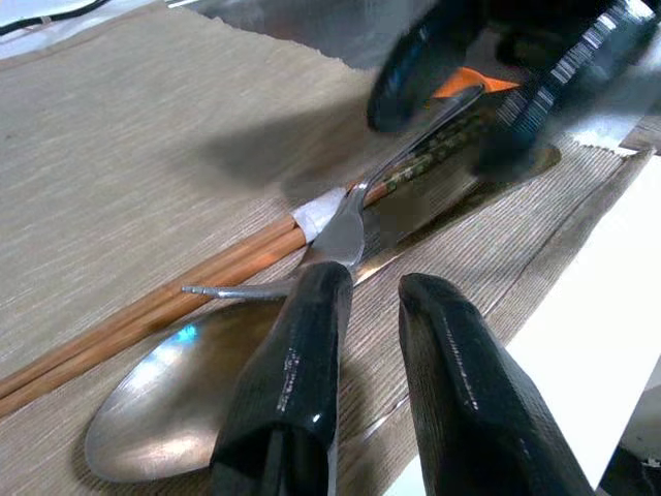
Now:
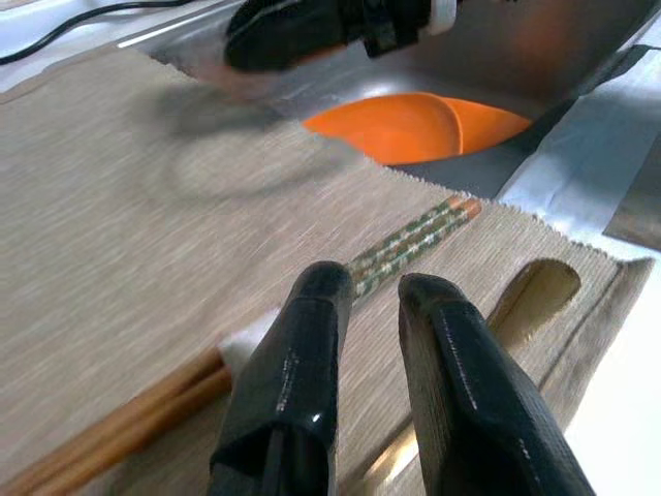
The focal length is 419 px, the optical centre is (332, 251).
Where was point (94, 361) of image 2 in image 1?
[170, 224]
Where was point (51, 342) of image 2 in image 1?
[132, 213]
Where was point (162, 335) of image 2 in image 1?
[227, 207]
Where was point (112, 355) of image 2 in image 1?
[185, 221]
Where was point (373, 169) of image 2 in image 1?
hidden
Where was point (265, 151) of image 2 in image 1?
[307, 81]
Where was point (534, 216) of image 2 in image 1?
hidden
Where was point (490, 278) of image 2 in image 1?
hidden
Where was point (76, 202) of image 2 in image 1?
[142, 119]
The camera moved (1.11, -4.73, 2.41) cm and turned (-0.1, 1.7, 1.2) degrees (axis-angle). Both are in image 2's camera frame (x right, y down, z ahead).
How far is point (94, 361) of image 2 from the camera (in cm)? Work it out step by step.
Match in image 1: (170, 224)
Lens distortion: small
Without the rotation = (170, 224) rotated by (0.1, -1.7, -1.2) degrees = (155, 227)
Disparity in y = 227 − 361 = -134 px
Pixels from centre = 227 − 251 = -24 px
Depth = (focal length × move down − pixels from centre × move ahead) ÷ disparity = (419 × (-4.73) − (-24) × 2.41) ÷ (-134) = (-1981.87 − (-57.84)) ÷ (-134) = -1924.03 ÷ (-134) = 14.4 cm
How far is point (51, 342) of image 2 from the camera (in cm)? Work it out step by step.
Match in image 1: (132, 213)
Lens distortion: small
Without the rotation = (132, 213) rotated by (0.1, -1.7, -1.2) degrees = (116, 216)
Disparity in y = 216 − 342 = -126 px
Pixels from centre = 216 − 251 = -35 px
Depth = (focal length × move down − pixels from centre × move ahead) ÷ disparity = (419 × (-4.73) − (-35) × 2.41) ÷ (-126) = (-1981.87 − (-84.35)) ÷ (-126) = -1897.52 ÷ (-126) = 15.1 cm
